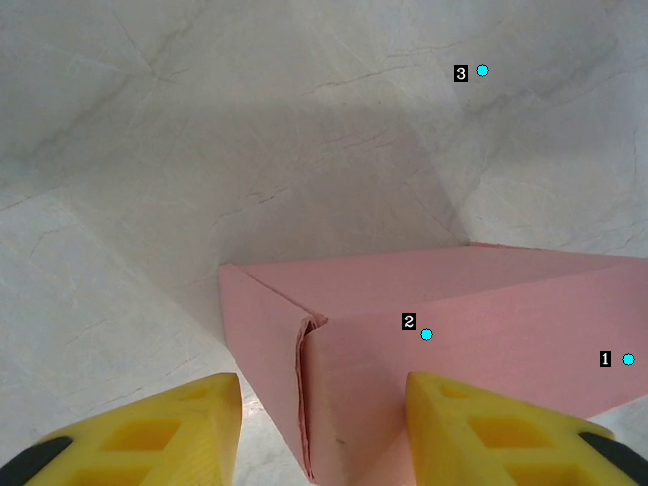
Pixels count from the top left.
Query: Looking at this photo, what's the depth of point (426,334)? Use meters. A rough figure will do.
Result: Somewhere near 0.10 meters.
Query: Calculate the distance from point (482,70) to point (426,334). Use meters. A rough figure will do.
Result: That's roughly 0.20 meters.
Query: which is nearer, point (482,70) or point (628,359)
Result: Point (628,359), it seems.
